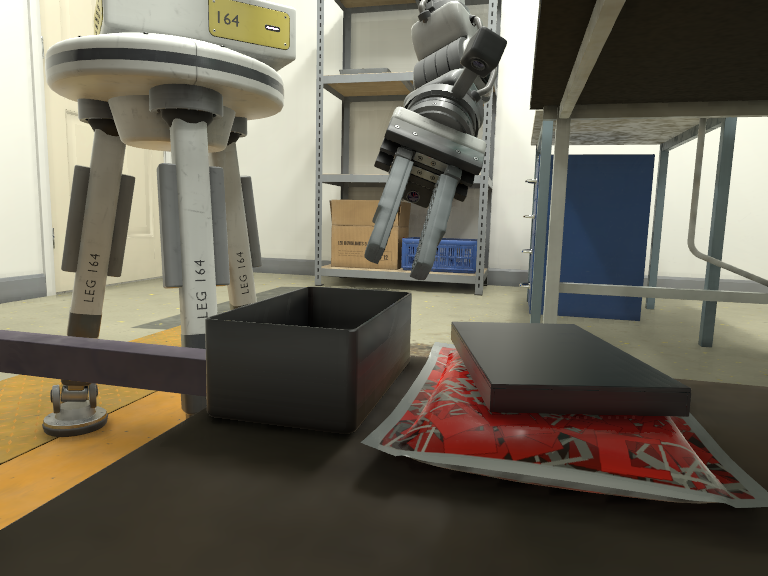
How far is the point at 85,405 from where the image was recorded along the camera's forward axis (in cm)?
91.2

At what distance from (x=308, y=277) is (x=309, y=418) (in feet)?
10.046

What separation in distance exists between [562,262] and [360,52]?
185.6 cm

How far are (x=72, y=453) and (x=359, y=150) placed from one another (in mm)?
2655

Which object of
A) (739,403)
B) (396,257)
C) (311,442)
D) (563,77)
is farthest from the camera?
(396,257)

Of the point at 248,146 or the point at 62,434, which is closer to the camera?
the point at 62,434

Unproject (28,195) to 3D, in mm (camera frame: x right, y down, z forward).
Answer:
(-1482, -386, 2212)

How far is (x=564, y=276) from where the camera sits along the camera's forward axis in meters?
2.128

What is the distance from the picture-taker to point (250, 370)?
9.57 inches

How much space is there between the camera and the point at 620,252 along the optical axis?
6.778 ft

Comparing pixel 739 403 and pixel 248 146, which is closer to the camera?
pixel 739 403

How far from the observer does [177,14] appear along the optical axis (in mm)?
743

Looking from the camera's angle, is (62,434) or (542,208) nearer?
(62,434)

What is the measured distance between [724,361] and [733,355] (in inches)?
4.05

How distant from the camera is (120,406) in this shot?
1021 millimetres

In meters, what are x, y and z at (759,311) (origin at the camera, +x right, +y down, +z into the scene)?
(1.696, 0.106, 2.396)

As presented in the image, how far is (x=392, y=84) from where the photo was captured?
285.4 cm

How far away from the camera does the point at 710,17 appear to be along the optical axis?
889mm

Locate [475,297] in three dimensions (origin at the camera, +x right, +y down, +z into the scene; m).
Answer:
(0.449, 0.047, 2.604)

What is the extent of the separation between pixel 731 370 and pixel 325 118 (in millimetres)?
2569

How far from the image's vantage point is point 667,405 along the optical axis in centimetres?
21.5

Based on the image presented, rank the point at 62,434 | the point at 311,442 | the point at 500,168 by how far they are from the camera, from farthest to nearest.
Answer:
the point at 500,168, the point at 62,434, the point at 311,442

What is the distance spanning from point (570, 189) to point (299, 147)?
182.4 centimetres
